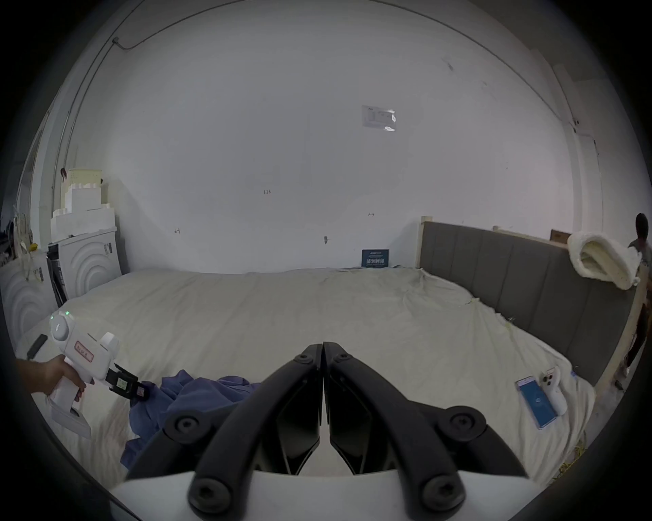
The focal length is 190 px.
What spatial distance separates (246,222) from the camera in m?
1.059

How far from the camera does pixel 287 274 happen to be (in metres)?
1.033

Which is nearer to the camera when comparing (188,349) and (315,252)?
(188,349)

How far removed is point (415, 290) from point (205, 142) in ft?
4.688

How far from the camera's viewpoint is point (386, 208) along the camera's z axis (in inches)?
44.04

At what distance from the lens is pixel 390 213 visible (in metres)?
1.128

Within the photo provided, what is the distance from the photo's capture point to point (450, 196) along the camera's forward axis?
1.130 m

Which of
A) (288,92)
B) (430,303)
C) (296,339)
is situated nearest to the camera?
(296,339)

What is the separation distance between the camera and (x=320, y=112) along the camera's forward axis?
0.933m

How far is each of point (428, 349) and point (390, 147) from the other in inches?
44.12

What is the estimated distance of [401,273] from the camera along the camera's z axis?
98.2 centimetres

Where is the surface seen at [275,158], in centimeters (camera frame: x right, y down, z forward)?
(-29.4, -59.1, 98.5)

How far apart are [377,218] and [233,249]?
2.939 feet

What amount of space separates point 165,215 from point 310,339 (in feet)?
4.141

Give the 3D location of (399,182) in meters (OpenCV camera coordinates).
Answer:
(0.452, -0.485, 1.085)

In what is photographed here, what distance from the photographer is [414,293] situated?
73.5 centimetres

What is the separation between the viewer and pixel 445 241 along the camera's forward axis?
2.776 ft

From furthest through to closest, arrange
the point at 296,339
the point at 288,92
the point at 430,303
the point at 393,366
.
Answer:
the point at 288,92
the point at 430,303
the point at 296,339
the point at 393,366

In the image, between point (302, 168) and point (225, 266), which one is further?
point (225, 266)

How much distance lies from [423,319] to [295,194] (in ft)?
2.952

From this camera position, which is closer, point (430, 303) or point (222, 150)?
point (430, 303)

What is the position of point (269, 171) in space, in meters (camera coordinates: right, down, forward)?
(-0.328, -0.515, 1.000)

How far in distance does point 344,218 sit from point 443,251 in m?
0.580
